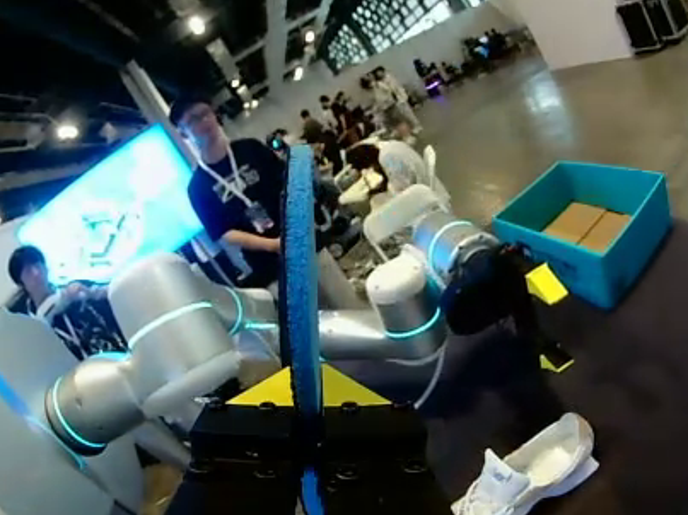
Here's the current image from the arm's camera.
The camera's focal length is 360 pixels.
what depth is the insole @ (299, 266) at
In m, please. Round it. That's 0.08 m.
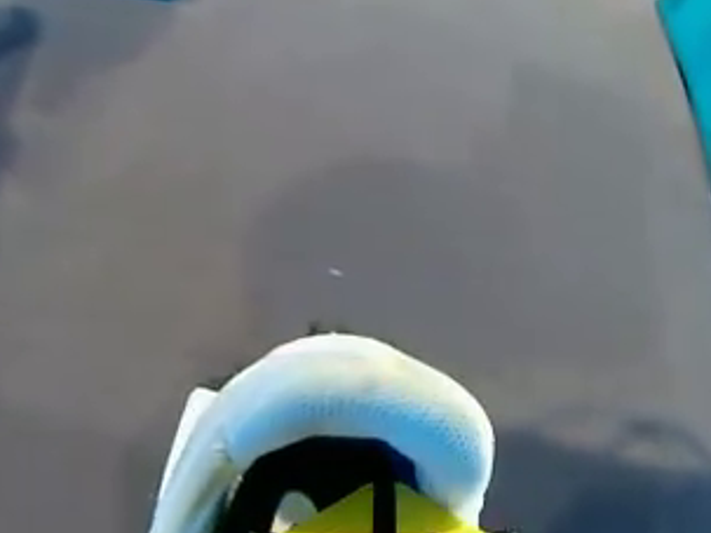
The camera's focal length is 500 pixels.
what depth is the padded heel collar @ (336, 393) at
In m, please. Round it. That's 0.09 m.
